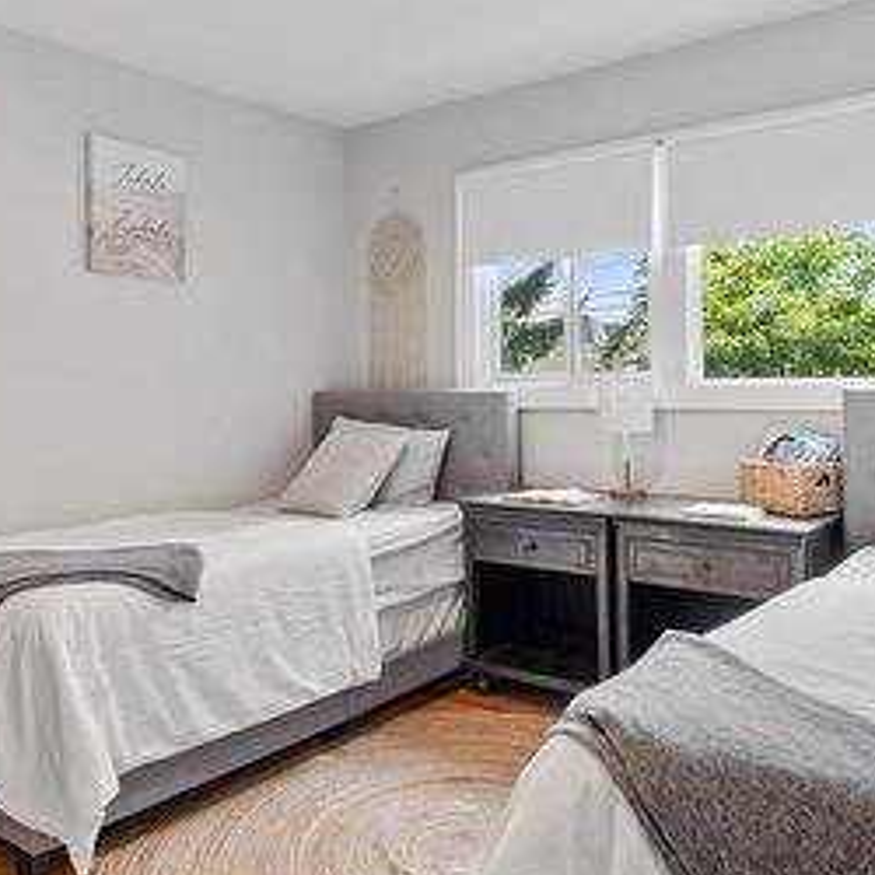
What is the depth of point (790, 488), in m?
2.80
